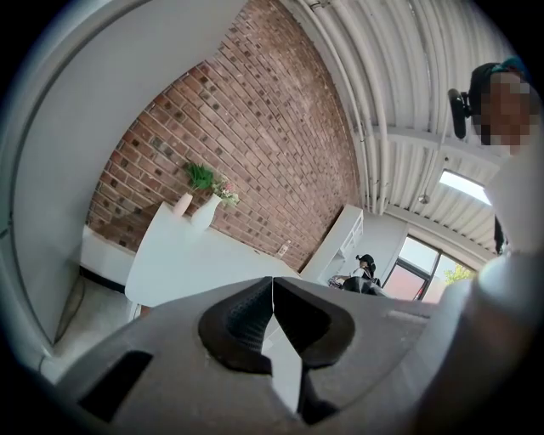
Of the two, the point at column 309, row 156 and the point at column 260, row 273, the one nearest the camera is the point at column 260, row 273.
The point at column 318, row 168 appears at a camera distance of 1242 millimetres.
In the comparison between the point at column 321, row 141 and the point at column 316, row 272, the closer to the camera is the point at column 321, row 141.
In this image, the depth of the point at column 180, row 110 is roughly 467 millimetres.
